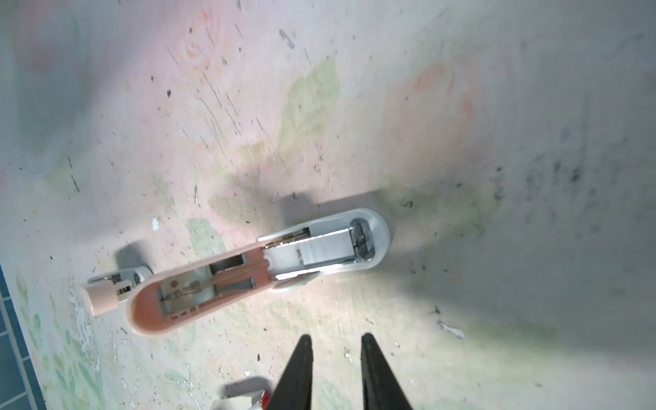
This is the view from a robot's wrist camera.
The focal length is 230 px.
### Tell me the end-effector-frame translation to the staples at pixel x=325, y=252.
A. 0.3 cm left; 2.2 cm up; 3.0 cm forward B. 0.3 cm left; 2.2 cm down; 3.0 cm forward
A

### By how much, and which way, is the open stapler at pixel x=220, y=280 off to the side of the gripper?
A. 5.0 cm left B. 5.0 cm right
A

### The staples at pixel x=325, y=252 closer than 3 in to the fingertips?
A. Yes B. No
A

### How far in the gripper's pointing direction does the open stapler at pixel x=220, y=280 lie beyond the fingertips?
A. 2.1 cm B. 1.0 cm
A

